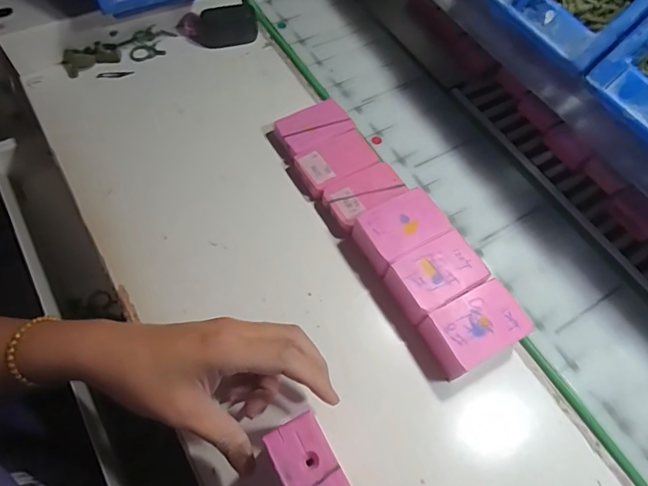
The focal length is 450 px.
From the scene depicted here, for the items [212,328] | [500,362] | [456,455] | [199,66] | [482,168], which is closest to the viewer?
[212,328]

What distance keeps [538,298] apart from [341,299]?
0.549ft

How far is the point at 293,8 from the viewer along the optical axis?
1.730 ft

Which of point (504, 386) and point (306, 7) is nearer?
point (504, 386)

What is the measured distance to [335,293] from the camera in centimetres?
37.6

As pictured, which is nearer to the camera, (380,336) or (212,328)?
(212,328)

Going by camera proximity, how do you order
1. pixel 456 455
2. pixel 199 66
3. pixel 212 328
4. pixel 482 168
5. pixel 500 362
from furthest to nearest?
pixel 199 66, pixel 482 168, pixel 500 362, pixel 456 455, pixel 212 328

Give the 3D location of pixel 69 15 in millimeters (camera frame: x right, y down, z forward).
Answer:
(-257, -230, 453)

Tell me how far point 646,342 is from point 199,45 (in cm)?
52.8

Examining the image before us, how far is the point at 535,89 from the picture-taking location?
1.199ft

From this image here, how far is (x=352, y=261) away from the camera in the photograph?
393 mm

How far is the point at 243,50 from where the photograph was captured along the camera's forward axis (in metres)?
0.51

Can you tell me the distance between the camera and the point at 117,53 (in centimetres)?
48.2

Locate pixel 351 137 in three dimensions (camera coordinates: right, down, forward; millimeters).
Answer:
(27, -102, 435)

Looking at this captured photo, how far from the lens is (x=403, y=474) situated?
12.52 inches

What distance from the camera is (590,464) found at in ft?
1.09

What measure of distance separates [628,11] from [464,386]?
287mm

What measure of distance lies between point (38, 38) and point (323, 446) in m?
0.47

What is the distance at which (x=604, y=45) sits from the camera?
310 millimetres

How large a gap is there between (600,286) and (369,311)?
0.20 m

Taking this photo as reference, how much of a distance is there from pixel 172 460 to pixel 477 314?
28.7 centimetres

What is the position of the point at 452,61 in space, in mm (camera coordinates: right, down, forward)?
(145, -205, 506)

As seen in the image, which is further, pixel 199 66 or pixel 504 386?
pixel 199 66
